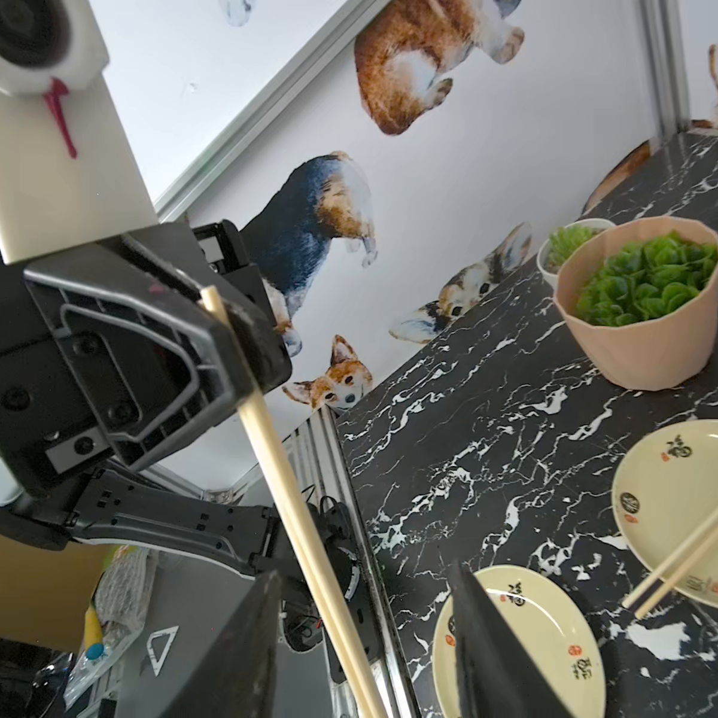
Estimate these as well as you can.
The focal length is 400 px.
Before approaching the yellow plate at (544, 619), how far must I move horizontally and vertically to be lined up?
Right: 16.1 cm / down: 27.1 cm.

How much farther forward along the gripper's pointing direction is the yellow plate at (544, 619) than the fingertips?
17.0 cm.

